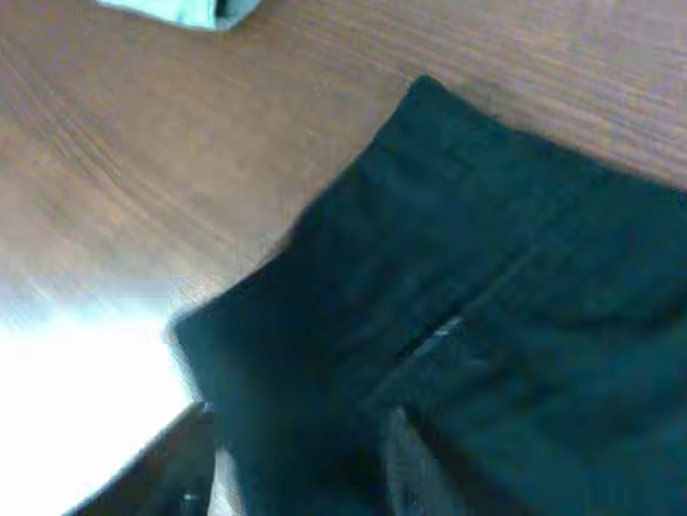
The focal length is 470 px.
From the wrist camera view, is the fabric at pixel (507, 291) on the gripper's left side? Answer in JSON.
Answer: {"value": false}
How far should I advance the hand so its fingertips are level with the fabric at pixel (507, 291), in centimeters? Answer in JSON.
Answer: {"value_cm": 14.9}
